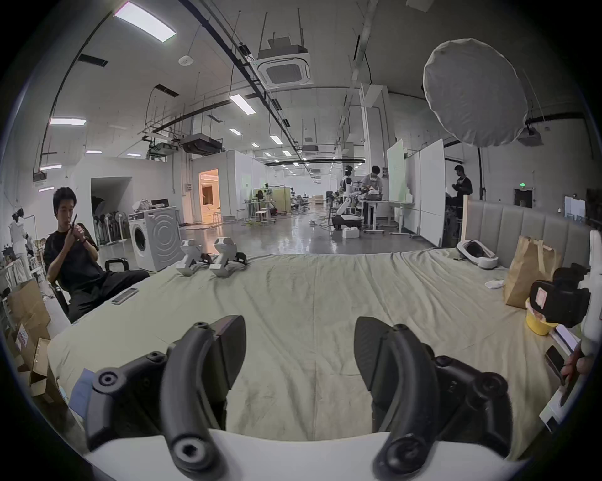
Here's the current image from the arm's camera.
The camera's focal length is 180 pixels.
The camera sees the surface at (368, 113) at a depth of 4.78 m.
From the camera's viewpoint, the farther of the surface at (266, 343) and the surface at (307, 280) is the surface at (307, 280).
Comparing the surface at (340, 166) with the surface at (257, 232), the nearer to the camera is the surface at (257, 232).
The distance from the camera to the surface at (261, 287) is 0.67 m.
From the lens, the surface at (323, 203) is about 6.69 m away.
